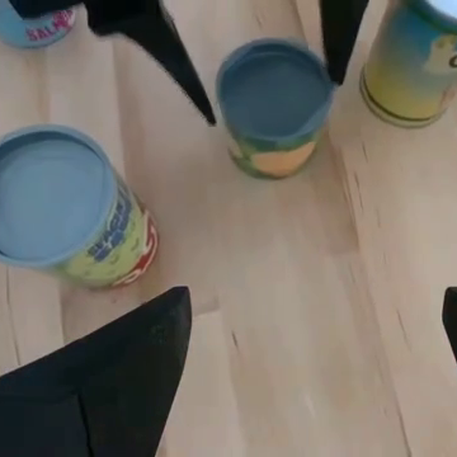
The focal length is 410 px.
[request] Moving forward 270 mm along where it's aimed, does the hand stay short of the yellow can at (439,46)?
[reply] no
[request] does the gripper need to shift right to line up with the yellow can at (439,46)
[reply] yes
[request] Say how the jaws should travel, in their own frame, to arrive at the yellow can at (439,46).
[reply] right 69 mm; up 71 mm; forward 138 mm
